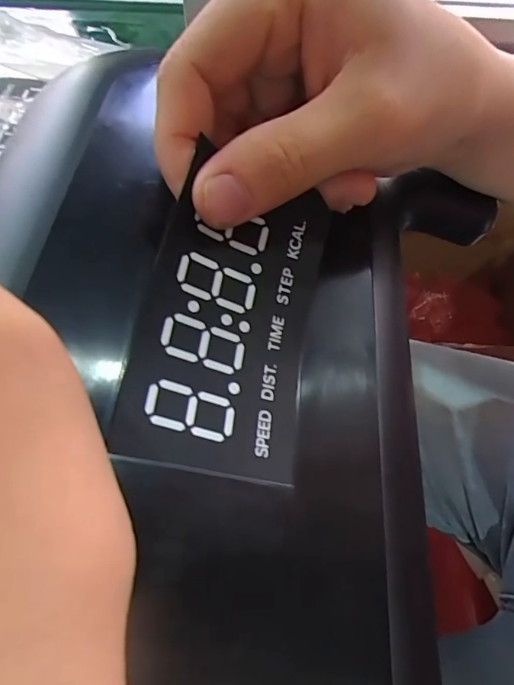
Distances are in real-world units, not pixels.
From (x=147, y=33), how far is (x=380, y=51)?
0.828ft

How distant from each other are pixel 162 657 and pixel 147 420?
0.060 metres

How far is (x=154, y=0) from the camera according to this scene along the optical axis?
0.333m

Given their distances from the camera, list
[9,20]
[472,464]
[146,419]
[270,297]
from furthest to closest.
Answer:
[472,464] > [9,20] > [270,297] > [146,419]

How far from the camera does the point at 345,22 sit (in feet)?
0.407

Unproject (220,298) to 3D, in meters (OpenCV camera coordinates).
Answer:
(-0.011, -0.013, 0.135)

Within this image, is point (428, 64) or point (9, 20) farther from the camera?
point (9, 20)

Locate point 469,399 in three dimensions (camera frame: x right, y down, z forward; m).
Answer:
(0.179, 0.048, 0.382)

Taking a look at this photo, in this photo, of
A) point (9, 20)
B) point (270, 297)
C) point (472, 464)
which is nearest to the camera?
point (270, 297)

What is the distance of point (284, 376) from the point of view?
13.7 centimetres

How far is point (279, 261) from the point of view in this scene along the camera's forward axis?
0.143 metres

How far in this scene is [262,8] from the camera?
0.393ft

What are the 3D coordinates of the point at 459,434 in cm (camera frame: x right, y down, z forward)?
(16.8, 7.6, 37.6)

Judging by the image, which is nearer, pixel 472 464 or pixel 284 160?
pixel 284 160

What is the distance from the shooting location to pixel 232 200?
0.128m

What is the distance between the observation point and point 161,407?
0.392ft

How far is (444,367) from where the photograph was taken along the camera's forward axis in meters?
0.408

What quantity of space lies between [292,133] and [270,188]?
0.051 feet

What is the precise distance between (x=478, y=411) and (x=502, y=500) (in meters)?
0.071

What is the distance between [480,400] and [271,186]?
0.324m

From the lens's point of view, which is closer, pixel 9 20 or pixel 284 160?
pixel 284 160

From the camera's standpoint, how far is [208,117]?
0.426ft

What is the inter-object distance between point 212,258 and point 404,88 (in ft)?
0.233
